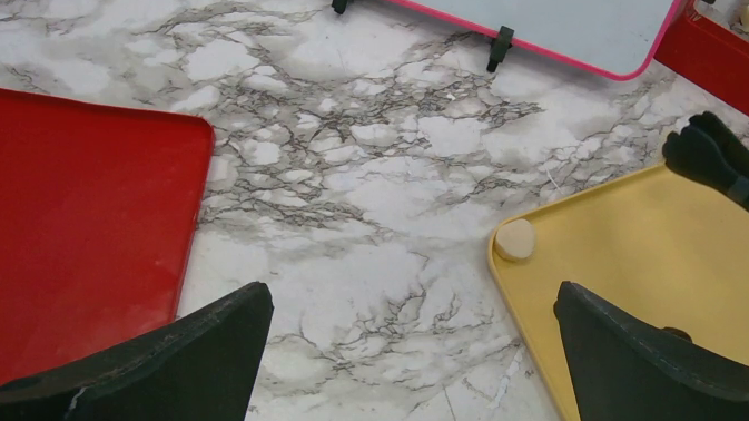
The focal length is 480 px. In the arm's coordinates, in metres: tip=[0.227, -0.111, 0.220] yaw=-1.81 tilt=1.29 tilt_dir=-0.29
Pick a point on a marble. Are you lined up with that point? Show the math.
Marble: at (391, 147)
Spot straight below the gripper: (365, 376)
Error right in the picture: about 0.012 m
Error up in the picture: about 0.188 m
Picture right, in the arm's axes = (cos(yaw), sin(yaw)) = (cos(-1.81), sin(-1.81)) = (-0.237, -0.972)
Picture up, in the arm's axes = (-sin(yaw), cos(yaw)) = (0.972, -0.237)
Move = error right * picture right + error up * picture up = 0.012 * (-0.237, -0.972) + 0.188 * (0.972, -0.237) = (0.180, -0.056) m
Goal = tip + move = (0.227, -0.111) + (0.180, -0.056) = (0.407, -0.167) m
Distance to move = sqrt(0.180^2 + (-0.056)^2) = 0.189 m
Lined up (within 0.02 m)? 0.189 >= 0.02, so no
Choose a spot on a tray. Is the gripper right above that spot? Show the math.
Tray: at (646, 237)
Spot straight below the gripper: (365, 376)
Error right in the picture: about 0.242 m
Error up in the picture: about 0.124 m
Picture right, in the arm's axes = (cos(yaw), sin(yaw)) = (cos(-1.81), sin(-1.81)) = (-0.237, -0.972)
Picture up, in the arm's axes = (-sin(yaw), cos(yaw)) = (0.972, -0.237)
Move = error right * picture right + error up * picture up = 0.242 * (-0.237, -0.972) + 0.124 * (0.972, -0.237) = (0.063, -0.265) m
Goal = tip + move = (0.227, -0.111) + (0.063, -0.265) = (0.290, -0.376) m
Distance to move = sqrt(0.063^2 + (-0.265)^2) = 0.272 m
Lined up (within 0.02 m)? 0.272 >= 0.02, so no
